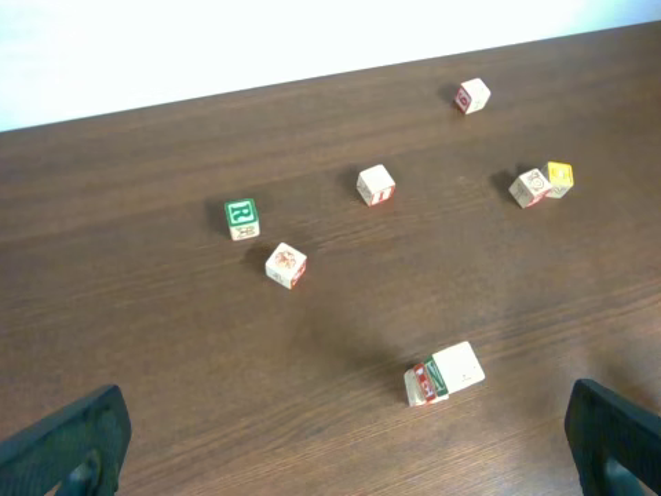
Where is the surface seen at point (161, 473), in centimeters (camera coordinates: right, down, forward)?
(-14.3, 19.1, 38.3)

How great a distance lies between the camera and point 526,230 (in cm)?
52.2

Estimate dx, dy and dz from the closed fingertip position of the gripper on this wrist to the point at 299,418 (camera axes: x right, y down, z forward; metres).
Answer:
(-0.032, 0.122, 0.316)

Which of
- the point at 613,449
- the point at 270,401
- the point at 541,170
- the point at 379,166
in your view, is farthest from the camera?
the point at 541,170

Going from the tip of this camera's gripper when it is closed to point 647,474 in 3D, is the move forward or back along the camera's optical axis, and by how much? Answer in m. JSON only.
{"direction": "back", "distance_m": 0.027}

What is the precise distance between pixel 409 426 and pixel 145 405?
0.241 metres

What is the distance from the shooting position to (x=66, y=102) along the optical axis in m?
0.516

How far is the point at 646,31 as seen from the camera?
0.717 metres

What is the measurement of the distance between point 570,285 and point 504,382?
145mm

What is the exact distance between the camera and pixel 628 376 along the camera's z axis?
17.80 inches

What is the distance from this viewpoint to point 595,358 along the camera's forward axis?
1.502ft

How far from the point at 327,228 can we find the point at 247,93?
0.713ft

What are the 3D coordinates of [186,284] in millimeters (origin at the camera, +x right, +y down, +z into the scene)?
(-145, 37, 459)

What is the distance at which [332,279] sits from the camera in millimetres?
475

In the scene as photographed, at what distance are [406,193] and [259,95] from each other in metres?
0.229

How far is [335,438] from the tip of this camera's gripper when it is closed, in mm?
340

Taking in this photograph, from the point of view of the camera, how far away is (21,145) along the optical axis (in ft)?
1.691

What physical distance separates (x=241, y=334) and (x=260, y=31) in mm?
340

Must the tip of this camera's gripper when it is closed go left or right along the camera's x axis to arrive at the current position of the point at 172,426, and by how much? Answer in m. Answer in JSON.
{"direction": "left", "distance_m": 0.143}

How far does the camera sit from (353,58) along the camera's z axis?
595 mm

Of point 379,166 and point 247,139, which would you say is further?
point 247,139

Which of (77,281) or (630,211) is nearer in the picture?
(77,281)

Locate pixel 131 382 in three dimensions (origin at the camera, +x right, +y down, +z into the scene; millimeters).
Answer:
(-181, 122, 414)

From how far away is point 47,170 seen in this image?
1.654 feet

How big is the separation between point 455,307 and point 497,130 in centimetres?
26.7

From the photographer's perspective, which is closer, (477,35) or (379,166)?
(379,166)

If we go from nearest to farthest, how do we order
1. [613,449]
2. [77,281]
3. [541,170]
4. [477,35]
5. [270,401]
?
[613,449] < [270,401] < [77,281] < [541,170] < [477,35]
